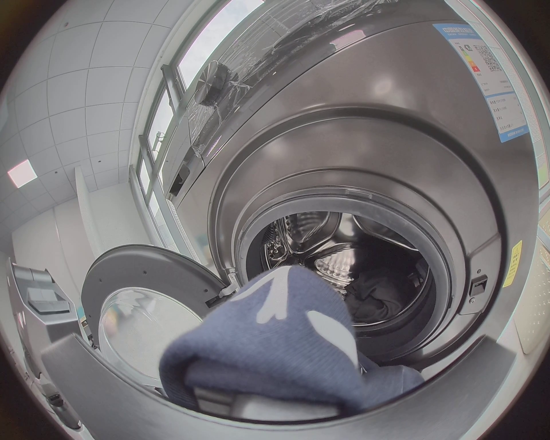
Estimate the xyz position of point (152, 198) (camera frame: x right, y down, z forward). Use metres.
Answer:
(-2.324, -0.414, 2.330)

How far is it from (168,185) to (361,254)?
55.5 centimetres

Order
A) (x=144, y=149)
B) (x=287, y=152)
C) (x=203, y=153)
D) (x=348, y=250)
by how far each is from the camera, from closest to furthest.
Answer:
1. (x=287, y=152)
2. (x=203, y=153)
3. (x=348, y=250)
4. (x=144, y=149)

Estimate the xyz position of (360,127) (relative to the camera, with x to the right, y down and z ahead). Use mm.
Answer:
(72, -77, 101)

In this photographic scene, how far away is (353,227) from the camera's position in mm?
408

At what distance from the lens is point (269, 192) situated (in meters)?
0.182

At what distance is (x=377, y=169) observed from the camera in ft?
0.357

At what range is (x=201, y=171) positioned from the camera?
22.7cm

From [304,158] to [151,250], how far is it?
31.7 cm

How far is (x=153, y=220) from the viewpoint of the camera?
103.45 inches

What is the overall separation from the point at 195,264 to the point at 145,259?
10.5 cm

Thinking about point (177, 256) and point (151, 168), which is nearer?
point (177, 256)

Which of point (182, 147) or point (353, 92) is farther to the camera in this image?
point (182, 147)

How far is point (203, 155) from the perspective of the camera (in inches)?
8.12

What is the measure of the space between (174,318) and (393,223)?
38.1cm

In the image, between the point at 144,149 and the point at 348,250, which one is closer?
the point at 348,250

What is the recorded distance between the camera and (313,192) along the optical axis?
148mm

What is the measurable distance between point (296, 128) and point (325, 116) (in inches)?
1.19

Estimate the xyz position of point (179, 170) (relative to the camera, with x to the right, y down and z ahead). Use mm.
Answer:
(-182, -94, 248)

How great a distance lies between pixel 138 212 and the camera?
8.513 feet

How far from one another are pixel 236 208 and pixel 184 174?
0.139 metres

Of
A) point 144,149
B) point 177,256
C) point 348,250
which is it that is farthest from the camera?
point 144,149

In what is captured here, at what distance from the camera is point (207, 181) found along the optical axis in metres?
0.228
